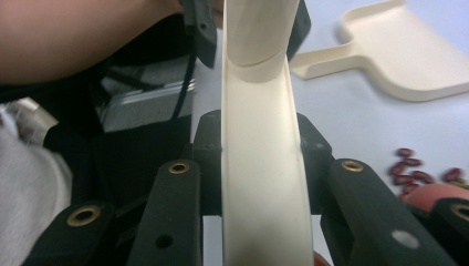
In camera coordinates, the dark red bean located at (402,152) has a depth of 21.1 centimetres.
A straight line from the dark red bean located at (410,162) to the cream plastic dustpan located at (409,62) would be 13.6 centimetres long.
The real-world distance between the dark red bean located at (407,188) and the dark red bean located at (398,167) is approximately 1.9 centimetres.
